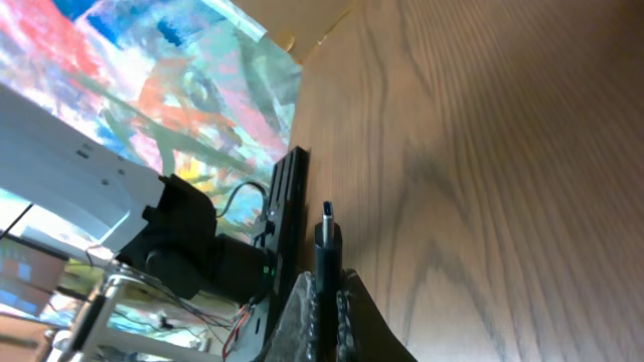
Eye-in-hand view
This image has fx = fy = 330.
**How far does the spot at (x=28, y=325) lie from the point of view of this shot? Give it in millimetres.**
1785

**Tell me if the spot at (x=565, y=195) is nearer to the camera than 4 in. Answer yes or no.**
no

